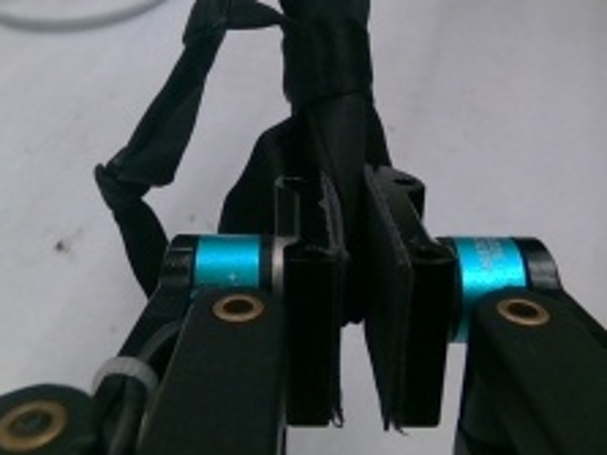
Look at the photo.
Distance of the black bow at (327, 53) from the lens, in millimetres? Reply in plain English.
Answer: It's 95 mm away.
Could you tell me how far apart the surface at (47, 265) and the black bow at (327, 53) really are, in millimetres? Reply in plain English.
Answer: ~171 mm
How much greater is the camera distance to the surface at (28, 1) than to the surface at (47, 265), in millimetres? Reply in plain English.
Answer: The gap is 104 mm.
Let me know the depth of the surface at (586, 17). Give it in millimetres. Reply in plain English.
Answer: I'd say 344 mm.
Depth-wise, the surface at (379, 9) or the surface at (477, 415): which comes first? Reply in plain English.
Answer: The surface at (477, 415) is closest.
